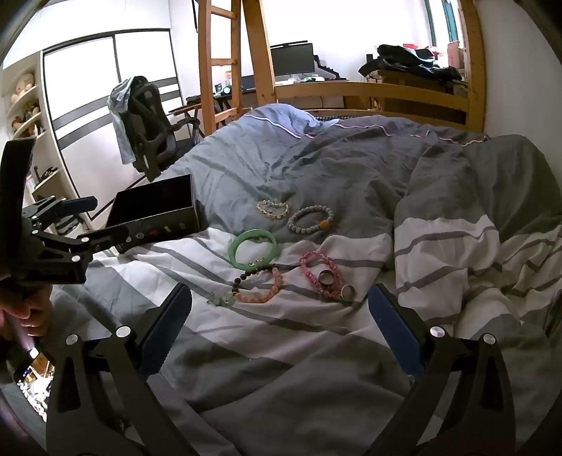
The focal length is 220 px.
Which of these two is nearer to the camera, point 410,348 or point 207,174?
point 410,348

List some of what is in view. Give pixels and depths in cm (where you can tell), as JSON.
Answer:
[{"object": "bed", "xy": [316, 351], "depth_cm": 17.4}, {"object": "bracelets", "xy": [273, 248]}]

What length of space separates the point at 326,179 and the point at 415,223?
0.713 feet

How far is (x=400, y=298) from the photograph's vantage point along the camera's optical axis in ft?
0.650

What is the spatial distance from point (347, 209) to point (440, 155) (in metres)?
0.299

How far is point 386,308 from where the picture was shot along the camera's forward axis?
0.088m

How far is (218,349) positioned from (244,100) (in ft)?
7.796

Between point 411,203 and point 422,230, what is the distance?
0.230ft

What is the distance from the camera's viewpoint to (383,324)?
0.090 m

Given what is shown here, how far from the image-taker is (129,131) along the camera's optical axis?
115.2cm

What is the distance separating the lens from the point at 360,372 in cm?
14.2

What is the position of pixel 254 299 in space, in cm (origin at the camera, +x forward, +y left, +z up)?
(23.5, 3.0, -8.1)

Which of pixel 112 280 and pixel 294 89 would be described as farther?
pixel 294 89

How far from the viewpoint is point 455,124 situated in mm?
710

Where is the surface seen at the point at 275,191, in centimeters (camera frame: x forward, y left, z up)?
(41.2, 1.2, 6.9)

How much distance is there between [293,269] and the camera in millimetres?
274

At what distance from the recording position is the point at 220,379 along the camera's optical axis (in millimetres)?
162

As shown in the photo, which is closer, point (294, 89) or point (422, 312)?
point (422, 312)
